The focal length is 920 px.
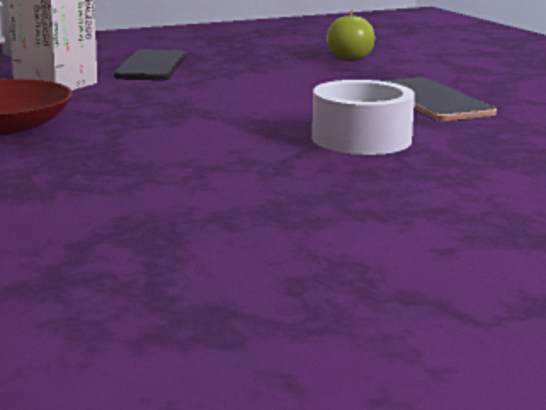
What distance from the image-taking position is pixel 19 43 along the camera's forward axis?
3.442 feet

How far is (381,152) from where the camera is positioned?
33.78 inches

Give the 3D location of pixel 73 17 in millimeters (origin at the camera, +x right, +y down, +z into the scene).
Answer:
(-229, -215, 1038)

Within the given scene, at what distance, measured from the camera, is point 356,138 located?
0.852 meters

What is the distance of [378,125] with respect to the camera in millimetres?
847

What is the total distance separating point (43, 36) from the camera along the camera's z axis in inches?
40.36

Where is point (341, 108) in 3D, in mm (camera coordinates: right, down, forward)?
(63, -90, 847)

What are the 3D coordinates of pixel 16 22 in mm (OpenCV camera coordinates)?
(-298, -210, 1042)

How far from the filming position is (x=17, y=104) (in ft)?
3.175

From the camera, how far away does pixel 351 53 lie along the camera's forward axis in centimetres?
120.5

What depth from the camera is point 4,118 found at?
0.855 metres

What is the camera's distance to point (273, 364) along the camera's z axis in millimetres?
512
